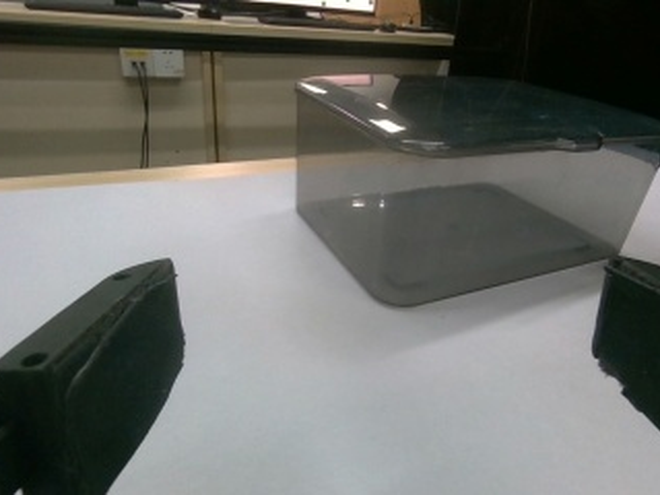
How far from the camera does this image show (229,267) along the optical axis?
29.6 centimetres

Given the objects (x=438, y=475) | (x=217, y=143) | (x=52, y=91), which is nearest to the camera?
(x=438, y=475)

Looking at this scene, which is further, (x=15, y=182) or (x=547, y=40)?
(x=547, y=40)

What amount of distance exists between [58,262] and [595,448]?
314 millimetres

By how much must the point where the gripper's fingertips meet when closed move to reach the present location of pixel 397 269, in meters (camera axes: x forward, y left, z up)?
(0.143, -0.025, -0.005)

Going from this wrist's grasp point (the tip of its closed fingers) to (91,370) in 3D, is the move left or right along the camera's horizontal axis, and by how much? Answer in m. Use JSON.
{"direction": "left", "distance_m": 0.046}

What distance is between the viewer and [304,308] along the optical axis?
26.3 cm

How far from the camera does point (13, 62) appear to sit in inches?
46.43

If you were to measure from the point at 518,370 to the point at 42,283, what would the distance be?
0.27 meters

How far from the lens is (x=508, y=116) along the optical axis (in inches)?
10.78

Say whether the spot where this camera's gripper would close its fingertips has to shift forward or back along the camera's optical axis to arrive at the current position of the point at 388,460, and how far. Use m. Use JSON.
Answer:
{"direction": "forward", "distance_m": 0.066}

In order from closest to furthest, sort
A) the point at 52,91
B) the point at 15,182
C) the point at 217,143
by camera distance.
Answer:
the point at 15,182, the point at 52,91, the point at 217,143

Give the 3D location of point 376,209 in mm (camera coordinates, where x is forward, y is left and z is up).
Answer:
(253, -26, 21)

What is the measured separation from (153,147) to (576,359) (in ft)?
4.67

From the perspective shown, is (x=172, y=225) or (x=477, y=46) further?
(x=477, y=46)

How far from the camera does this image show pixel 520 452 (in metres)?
0.19

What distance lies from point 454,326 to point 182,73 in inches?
52.94

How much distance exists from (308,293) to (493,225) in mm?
119

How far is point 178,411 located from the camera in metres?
0.20

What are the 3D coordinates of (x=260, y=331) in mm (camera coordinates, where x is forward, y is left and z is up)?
(244, 37, -45)

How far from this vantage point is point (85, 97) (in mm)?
1282

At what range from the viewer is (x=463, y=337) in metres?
0.25

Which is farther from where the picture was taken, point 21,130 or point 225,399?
point 21,130

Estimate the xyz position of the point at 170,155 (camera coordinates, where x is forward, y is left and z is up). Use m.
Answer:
(1.468, 0.518, 0.298)

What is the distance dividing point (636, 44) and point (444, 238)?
134.8 cm

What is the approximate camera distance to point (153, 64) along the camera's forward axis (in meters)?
1.31

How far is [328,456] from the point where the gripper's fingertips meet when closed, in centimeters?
10.3
